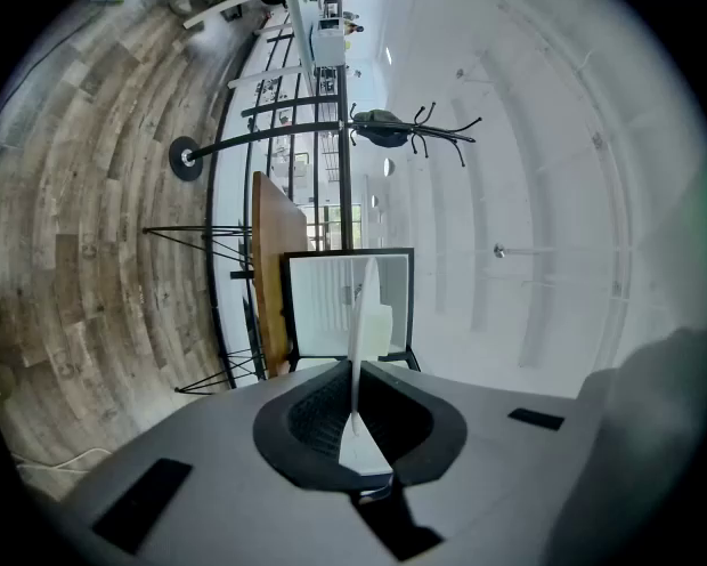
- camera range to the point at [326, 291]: 84.0 cm
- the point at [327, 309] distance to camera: 85.8 cm
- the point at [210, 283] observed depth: 136.0 cm
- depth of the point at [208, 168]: 123.7 cm
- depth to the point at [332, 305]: 85.6 cm
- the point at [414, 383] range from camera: 7.3 cm
